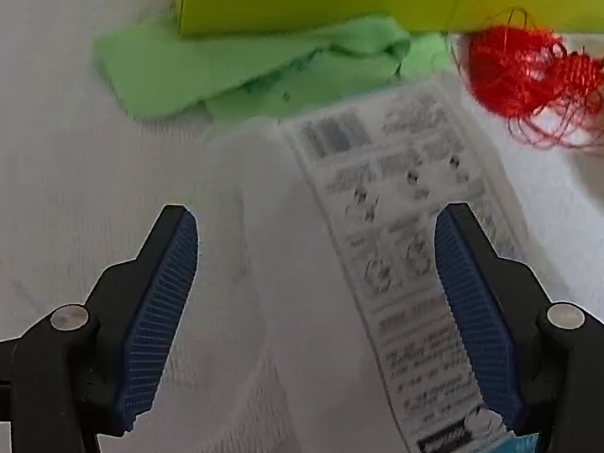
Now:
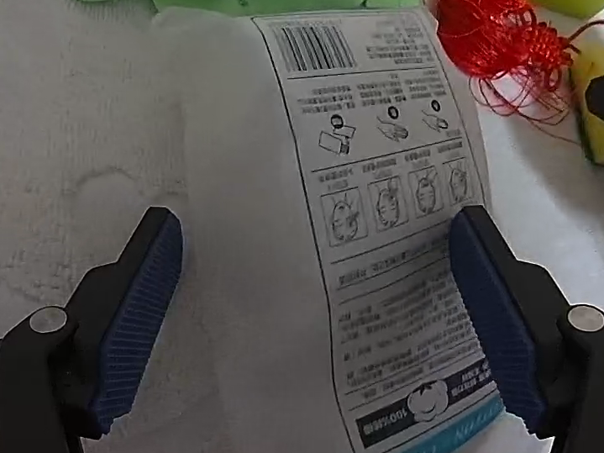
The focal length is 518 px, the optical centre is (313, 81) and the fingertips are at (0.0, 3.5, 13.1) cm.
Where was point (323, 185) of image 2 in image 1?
[354, 249]
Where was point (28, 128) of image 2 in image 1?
[117, 235]
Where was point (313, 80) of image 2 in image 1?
[335, 163]
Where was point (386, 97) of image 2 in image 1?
[404, 164]
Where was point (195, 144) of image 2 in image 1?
[251, 229]
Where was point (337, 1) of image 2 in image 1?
[369, 79]
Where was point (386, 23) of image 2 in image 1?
[398, 99]
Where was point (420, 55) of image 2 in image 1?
[435, 120]
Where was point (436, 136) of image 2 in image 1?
[458, 189]
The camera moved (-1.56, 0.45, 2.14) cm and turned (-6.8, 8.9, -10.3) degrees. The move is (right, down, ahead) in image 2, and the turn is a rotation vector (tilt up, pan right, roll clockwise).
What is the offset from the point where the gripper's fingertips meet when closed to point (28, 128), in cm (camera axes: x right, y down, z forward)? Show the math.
In image 1: (117, 235)
Lens distortion: too large to triangulate
Estimated depth ≈ 11.5 cm
Right of the camera ≈ -7.1 cm
Down from the camera ≈ 1.2 cm
From the fingertips = (right, down, depth) - fingertips = (-7.1, 1.2, 11.5) - (0.0, 3.5, 13.1) = (-7.1, -2.3, -1.6) cm
Between the fingers? no
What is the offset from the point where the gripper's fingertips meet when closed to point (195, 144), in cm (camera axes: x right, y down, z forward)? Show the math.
In image 1: (251, 229)
Lens distortion: small
With the camera's turn undone = (251, 229) rotated by (6.8, -8.9, 10.3) degrees = (150, 148)
Parallax in x = 150 - 195 = -45 px
Pixels from centre = 150 - 313 = -163 px
Depth = (focal length * move right - pixels from centre * move ahead) / parallax = (518 * (-1.56) - (-163) * 2.14) / (-45) = (-808.08 - (-348.82)) / (-45) = -459.26 / (-45) = 10.2 cm
Right of the camera = (x - centre x) * depth / focal length = (195 - 313) * 10.2 / 518 = -2.3 cm
Down from the camera = (y - centre y) * depth / focal length = (144 - 81) * 10.2 / 518 = 1.2 cm
From the fingertips = (right, down, depth) - fingertips = (-2.3, 1.2, 10.2) - (0.0, 3.5, 13.1) = (-2.3, -2.3, -2.9) cm
Between the fingers? no
